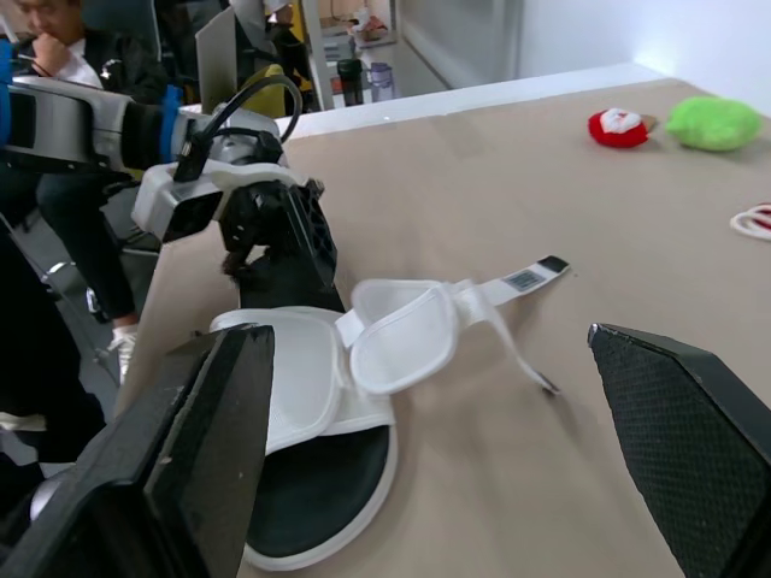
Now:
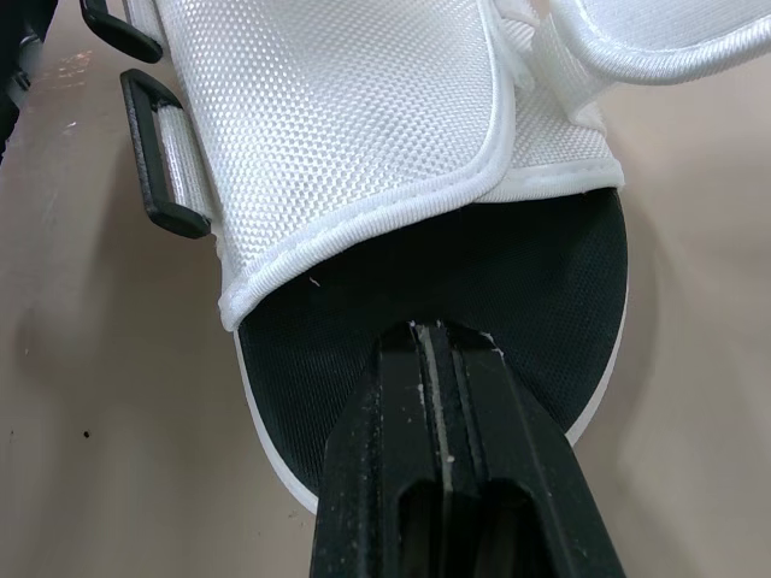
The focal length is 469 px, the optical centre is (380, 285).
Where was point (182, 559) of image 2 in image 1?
out of view
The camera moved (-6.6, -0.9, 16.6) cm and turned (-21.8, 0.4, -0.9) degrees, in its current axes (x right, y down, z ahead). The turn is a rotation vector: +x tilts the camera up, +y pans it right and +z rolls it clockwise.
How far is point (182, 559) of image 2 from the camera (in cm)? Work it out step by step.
Same point in image 1: out of view, so can't triangulate
Depth ≈ 10.6 cm
